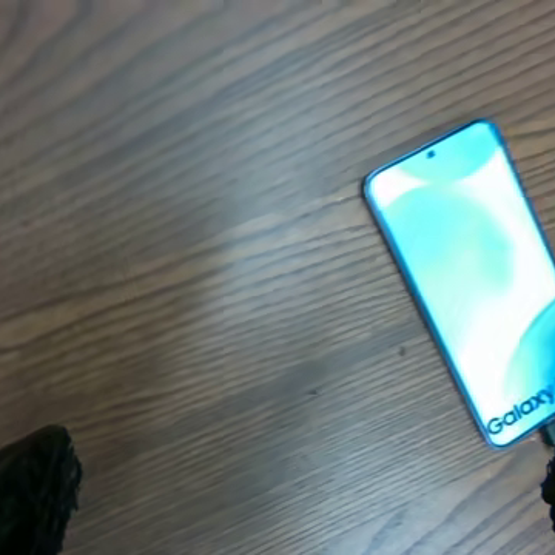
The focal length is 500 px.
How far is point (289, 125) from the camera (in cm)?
23.2
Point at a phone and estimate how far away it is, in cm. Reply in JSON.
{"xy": [447, 199], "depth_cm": 24.2}
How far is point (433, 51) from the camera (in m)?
0.246
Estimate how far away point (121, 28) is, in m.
0.215
